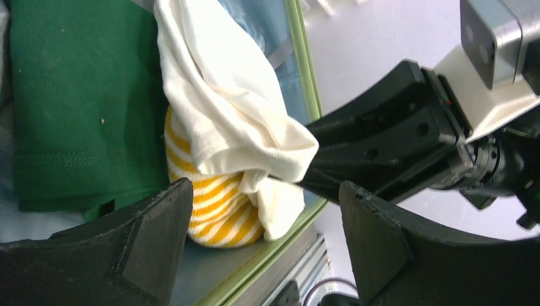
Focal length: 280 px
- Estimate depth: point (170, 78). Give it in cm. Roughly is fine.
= 17
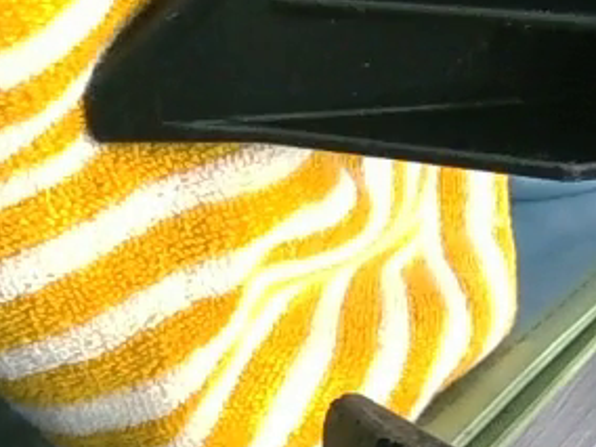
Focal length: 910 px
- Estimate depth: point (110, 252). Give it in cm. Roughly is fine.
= 15
